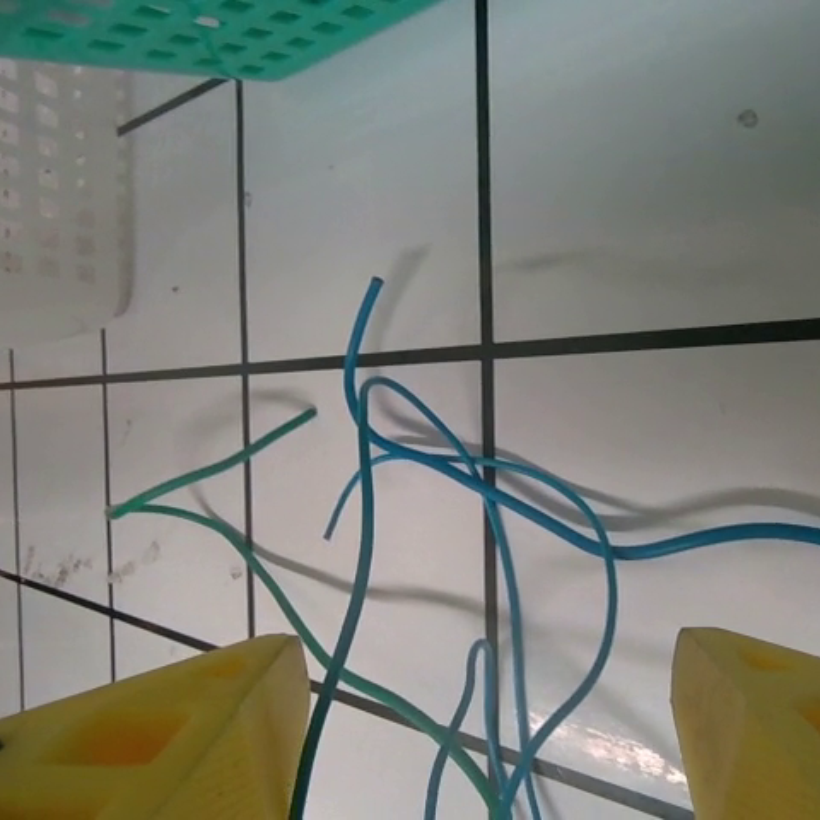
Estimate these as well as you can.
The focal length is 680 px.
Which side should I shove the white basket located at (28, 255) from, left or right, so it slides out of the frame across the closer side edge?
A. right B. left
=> A
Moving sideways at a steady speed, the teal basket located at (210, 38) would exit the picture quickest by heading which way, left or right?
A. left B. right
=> A
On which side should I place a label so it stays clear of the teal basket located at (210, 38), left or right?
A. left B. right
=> B
